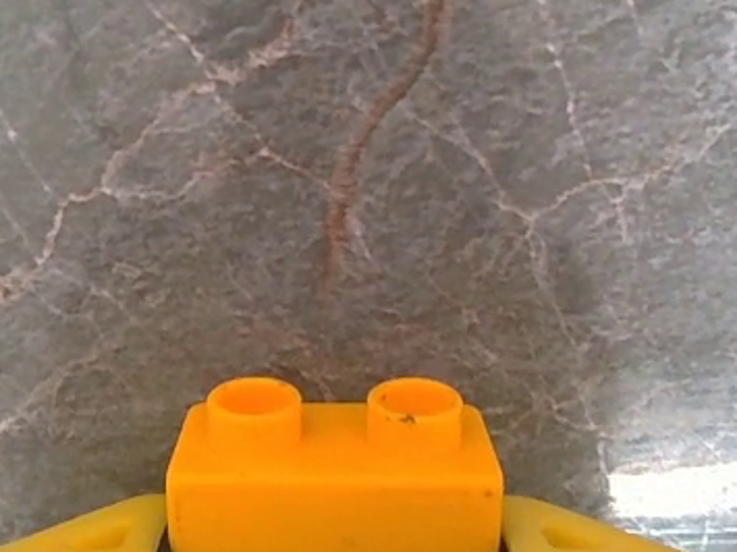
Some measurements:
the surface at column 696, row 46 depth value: 80 millimetres
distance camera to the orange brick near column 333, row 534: 76 millimetres
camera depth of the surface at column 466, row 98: 81 millimetres
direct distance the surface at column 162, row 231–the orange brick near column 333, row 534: 34 millimetres
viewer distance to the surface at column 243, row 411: 82 millimetres
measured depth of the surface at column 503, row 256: 86 millimetres
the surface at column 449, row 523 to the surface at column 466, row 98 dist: 41 millimetres
